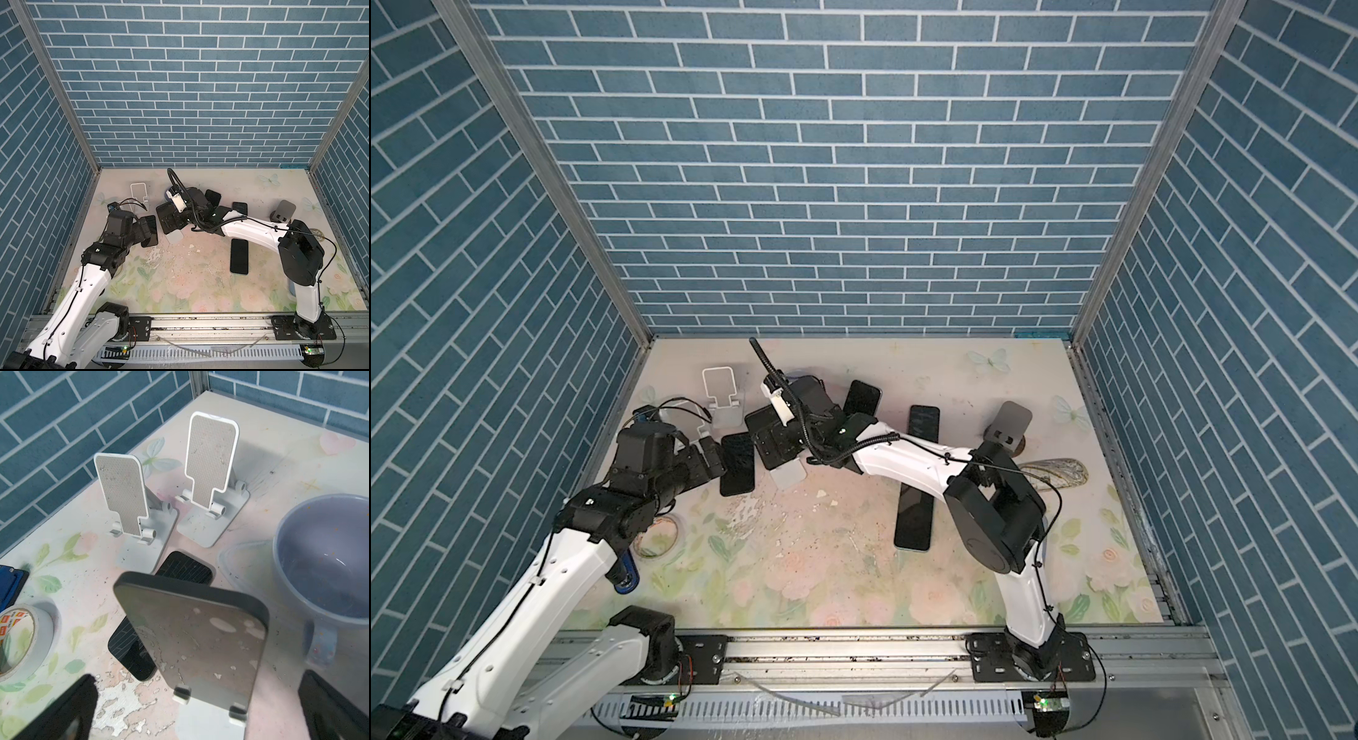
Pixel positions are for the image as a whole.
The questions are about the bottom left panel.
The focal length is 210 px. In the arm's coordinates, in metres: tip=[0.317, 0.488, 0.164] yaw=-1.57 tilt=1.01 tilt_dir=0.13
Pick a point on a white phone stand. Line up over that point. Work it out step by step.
White phone stand: at (213, 722)
Going straight down, the gripper lands at: (207, 685)
Offset right in the image ~ -0.009 m, after correcting for the viewing angle (in raw pixels, the point is right of the landing spot)
Offset up in the image ~ -0.028 m
Image right, in the arm's axes = (cos(yaw), sin(yaw)) = (cos(-1.57), sin(-1.57)) = (0.001, -1.000)
Image up, in the arm's axes = (-sin(yaw), cos(yaw)) = (1.000, 0.001)
Move = offset right * image right + offset up * image up = -0.009 * (0.001, -1.000) + (-0.028) * (1.000, 0.001) = (-0.028, 0.009) m
New position = tip + move = (0.317, 0.488) + (-0.028, 0.009) = (0.289, 0.497) m
Length of the move = sqrt((-0.028)**2 + 0.009**2) = 0.029 m
Lined up to begin with (within 0.02 m)? 0.029 >= 0.02, so no
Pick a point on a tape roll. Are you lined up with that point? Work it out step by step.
Tape roll: at (12, 642)
Going straight down, the gripper lands at: (207, 685)
Offset right in the image ~ -0.293 m
Offset up in the image ~ 0.056 m
Image right, in the arm's axes = (cos(yaw), sin(yaw)) = (cos(-1.57), sin(-1.57)) = (0.001, -1.000)
Image up, in the arm's axes = (-sin(yaw), cos(yaw)) = (1.000, 0.001)
Move = offset right * image right + offset up * image up = -0.293 * (0.001, -1.000) + 0.056 * (1.000, 0.001) = (0.056, 0.293) m
New position = tip + move = (0.317, 0.488) + (0.056, 0.293) = (0.373, 0.781) m
Length of the move = sqrt(0.056**2 + 0.293**2) = 0.298 m
Lined up (within 0.02 m)? 0.298 >= 0.02, so no
